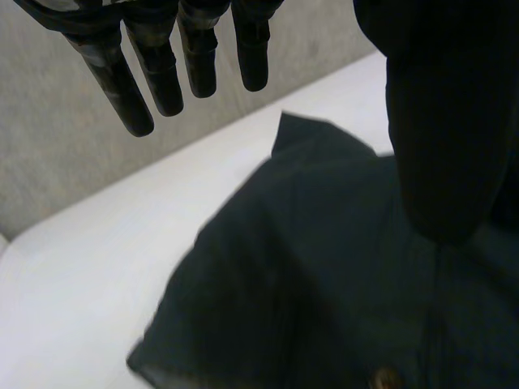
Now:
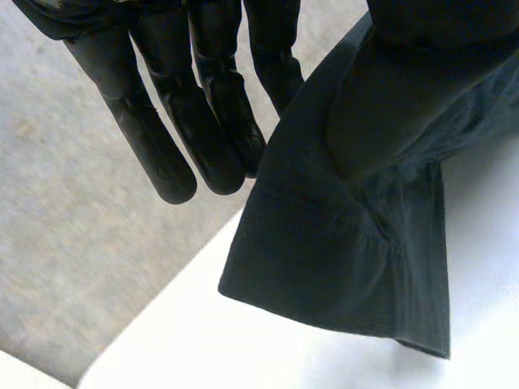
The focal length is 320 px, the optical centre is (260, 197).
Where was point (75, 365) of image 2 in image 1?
[16, 221]
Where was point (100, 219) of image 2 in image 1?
[75, 83]
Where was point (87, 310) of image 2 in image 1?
[41, 172]
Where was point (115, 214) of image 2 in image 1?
[93, 83]
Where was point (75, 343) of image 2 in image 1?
[21, 200]
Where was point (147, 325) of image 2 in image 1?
[95, 205]
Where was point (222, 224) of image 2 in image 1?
[201, 136]
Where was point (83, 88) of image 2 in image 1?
out of view
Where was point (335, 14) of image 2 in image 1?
out of view
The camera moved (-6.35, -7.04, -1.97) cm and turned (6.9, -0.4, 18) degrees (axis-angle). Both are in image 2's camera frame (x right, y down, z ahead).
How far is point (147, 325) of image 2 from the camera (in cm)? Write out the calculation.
Match in image 1: (95, 205)
Lens distortion: small
Without the rotation = (95, 205) rotated by (-6.9, 0.4, -18) degrees = (111, 295)
Disparity in x = 111 - 147 = -36 px
Pixels from centre = 111 - 260 = -149 px
Depth = (focal length * move right - pixels from centre * move ahead) / disparity = (320 * (-6.35) - (-149) * (-1.97)) / (-36) = (-2032 - 293.53) / (-36) = -2325.53 / (-36) = 64.6 cm
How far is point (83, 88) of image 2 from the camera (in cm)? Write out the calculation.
Match in image 1: out of view, so can't triangulate
Depth ~ 58.7 cm
